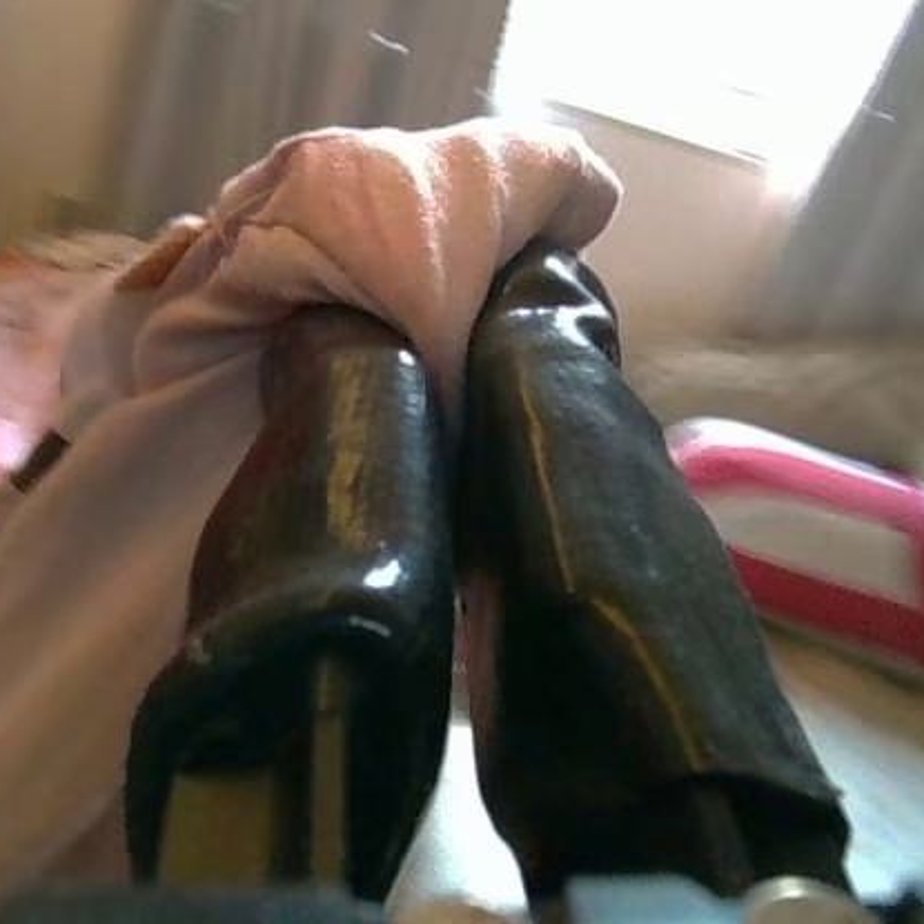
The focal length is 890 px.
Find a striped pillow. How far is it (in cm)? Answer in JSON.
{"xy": [889, 548], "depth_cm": 93.7}
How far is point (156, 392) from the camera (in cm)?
10.9
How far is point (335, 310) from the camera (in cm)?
8.1
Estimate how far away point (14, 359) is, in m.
0.998
